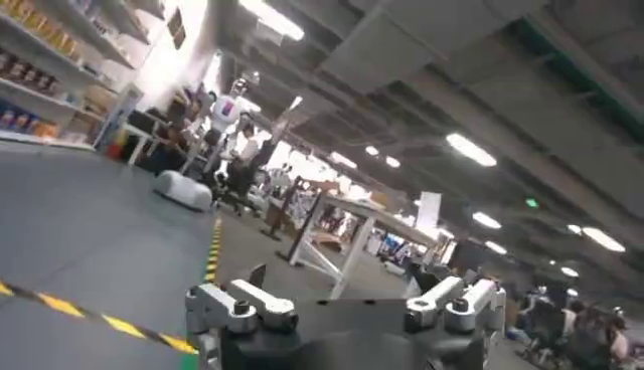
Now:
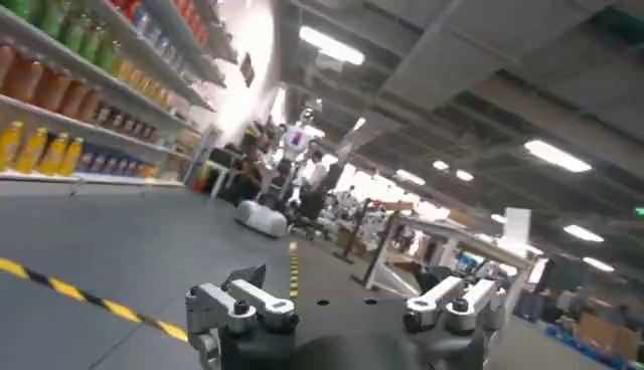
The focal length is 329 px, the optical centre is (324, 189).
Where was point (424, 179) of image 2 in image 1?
[356, 163]
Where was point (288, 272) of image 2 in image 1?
[209, 247]
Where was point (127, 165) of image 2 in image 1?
[14, 118]
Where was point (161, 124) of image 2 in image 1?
[64, 75]
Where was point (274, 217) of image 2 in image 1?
[198, 190]
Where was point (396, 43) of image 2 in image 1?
[337, 23]
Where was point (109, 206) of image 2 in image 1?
out of view
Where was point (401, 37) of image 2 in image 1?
[341, 18]
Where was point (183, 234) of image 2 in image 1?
[86, 202]
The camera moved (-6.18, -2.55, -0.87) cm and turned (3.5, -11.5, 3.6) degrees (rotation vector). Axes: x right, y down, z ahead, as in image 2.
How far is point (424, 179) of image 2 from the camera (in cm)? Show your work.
Match in image 1: (356, 163)
Lens distortion: small
Without the rotation = (356, 163) rotated by (-3.5, 11.5, -3.6) degrees = (424, 178)
Disparity in y = 178 - 179 = -1 px, too small to triangulate
Estimated depth ~ 874.5 cm
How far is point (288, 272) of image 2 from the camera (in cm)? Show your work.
Match in image 1: (209, 247)
Lens distortion: small
Without the rotation = (209, 247) rotated by (-3.5, 11.5, -3.6) degrees = (282, 270)
Disparity in x = 282 - 288 = -6 px, too small to triangulate
Estimated depth ~ 263.2 cm
